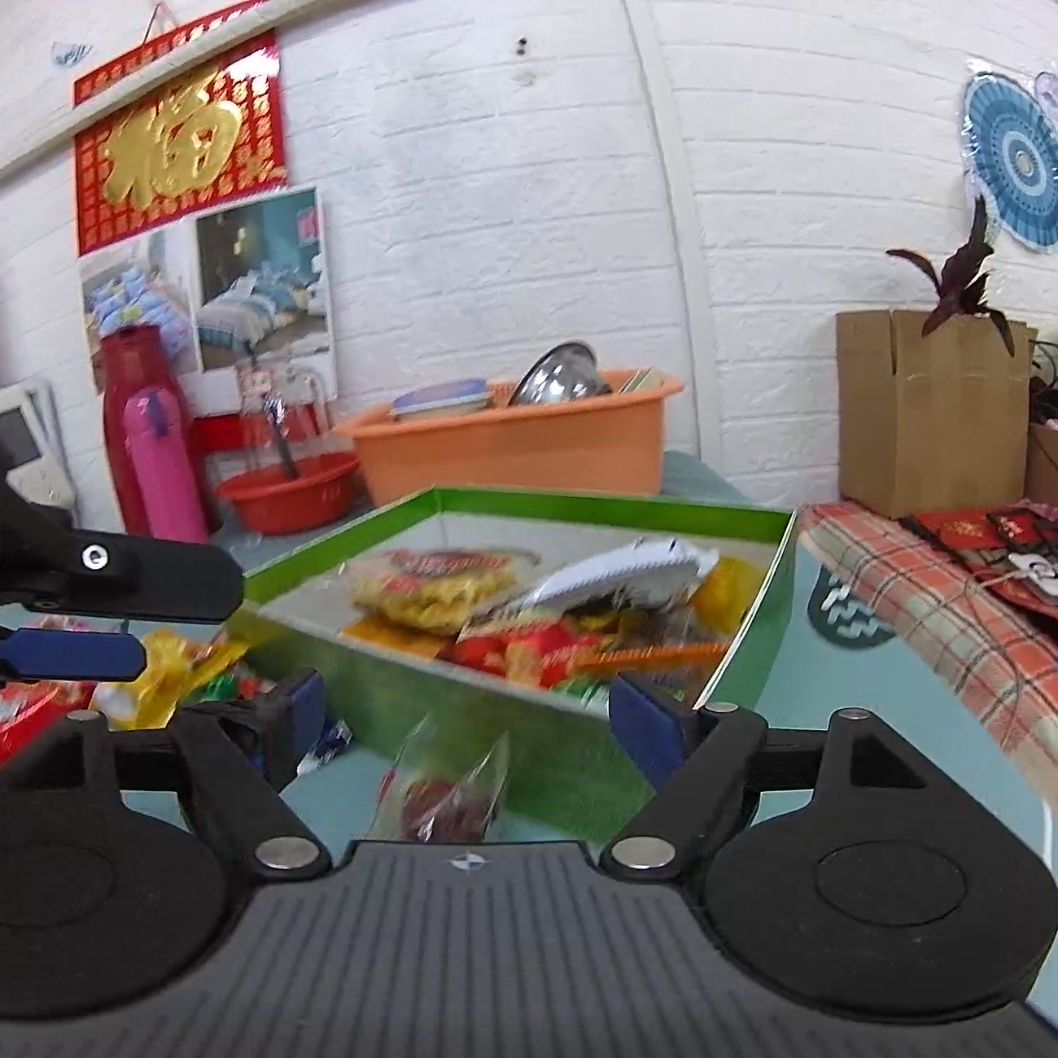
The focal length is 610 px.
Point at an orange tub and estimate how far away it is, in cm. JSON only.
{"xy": [514, 439], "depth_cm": 48.7}
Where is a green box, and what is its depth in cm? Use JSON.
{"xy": [767, 587], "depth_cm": 23.6}
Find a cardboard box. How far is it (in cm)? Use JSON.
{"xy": [931, 406], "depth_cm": 53.5}
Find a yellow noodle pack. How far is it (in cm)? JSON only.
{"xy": [442, 587], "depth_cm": 30.0}
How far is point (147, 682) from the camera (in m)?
0.28
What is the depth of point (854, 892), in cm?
4.3
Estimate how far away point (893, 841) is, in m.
0.05
